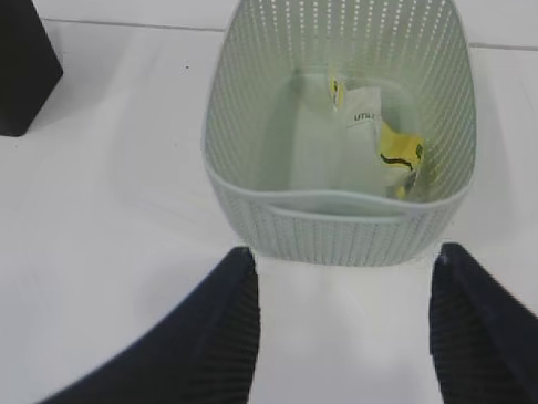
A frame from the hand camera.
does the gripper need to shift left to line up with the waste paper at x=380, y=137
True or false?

False.

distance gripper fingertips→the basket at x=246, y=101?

26.5 cm.

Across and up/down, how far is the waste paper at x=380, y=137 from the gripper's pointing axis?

3.2 cm right, 8.2 cm down.

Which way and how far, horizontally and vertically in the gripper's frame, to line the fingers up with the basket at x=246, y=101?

6.1 cm left, 5.1 cm down.

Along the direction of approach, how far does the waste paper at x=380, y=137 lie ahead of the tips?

25.9 cm.

